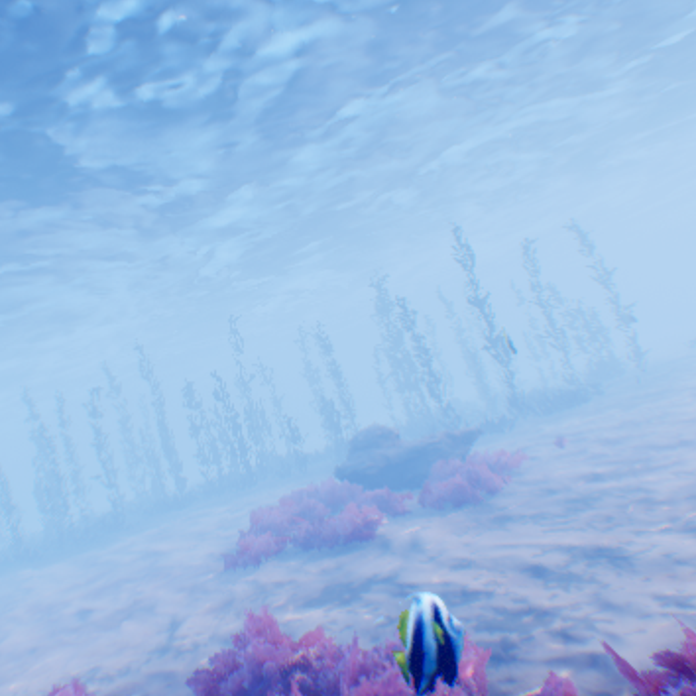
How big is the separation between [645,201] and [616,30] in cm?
4828

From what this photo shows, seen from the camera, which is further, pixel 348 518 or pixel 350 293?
pixel 350 293

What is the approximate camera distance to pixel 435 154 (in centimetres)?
3144

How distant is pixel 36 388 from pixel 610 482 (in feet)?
202

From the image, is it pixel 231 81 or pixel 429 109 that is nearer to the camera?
pixel 231 81

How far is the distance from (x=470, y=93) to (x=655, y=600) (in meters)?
22.5

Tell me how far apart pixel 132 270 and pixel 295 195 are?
10.3m

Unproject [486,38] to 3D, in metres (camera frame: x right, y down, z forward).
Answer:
(4.49, -10.48, 21.40)

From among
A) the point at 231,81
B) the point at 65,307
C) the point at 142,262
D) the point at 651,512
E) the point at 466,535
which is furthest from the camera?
the point at 65,307

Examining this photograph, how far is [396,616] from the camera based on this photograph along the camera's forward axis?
8.34 meters

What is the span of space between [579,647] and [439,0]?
17311mm

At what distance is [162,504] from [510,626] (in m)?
26.1

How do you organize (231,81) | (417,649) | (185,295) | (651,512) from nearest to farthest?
(417,649) < (651,512) < (231,81) < (185,295)

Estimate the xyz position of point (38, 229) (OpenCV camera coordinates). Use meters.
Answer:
(-12.60, -4.84, 23.50)

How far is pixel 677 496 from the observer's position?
34.0ft

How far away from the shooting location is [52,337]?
42.1 metres

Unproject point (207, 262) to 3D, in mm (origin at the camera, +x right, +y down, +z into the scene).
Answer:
(-8615, -5225, 36667)

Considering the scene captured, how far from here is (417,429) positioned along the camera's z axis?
31.1 meters

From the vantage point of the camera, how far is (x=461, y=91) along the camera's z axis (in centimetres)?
2500

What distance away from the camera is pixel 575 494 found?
12.1 m

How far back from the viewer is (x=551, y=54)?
24564 millimetres

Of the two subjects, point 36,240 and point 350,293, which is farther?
point 350,293

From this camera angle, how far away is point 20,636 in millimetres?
12585
